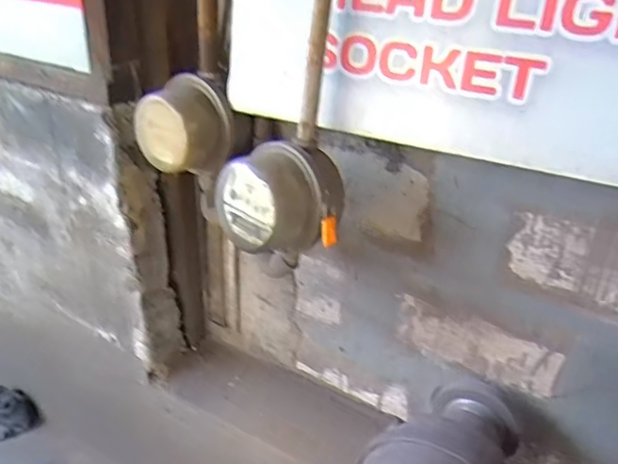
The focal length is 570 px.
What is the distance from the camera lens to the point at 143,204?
44.01 inches

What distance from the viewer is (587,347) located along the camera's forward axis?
0.912 m

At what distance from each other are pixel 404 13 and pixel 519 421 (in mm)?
719

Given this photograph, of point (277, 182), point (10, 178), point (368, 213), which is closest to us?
point (277, 182)

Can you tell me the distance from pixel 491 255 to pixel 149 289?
0.684m

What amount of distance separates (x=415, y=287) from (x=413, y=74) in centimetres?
39.9

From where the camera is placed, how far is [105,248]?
3.832 ft

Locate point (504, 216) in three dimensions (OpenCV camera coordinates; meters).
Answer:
(0.309, -0.025, 0.902)

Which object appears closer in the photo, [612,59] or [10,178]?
[612,59]

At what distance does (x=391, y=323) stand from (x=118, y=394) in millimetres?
701

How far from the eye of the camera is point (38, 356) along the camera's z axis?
59.65 inches

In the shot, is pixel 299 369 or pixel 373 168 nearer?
pixel 373 168

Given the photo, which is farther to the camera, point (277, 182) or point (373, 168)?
point (373, 168)

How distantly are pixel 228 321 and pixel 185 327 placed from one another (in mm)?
105

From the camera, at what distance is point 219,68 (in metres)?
1.041

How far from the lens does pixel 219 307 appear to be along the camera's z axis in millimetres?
1305

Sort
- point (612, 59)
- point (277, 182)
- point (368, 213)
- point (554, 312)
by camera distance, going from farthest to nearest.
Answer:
point (368, 213), point (554, 312), point (277, 182), point (612, 59)

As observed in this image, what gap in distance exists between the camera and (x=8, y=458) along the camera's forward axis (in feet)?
5.020

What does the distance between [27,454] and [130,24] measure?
1193mm

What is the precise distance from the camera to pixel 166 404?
50.29 inches

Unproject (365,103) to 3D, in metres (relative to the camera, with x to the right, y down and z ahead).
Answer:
(0.085, -0.196, 0.868)

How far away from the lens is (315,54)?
83.3cm

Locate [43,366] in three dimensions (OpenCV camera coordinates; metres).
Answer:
(-0.708, 0.358, 1.522)
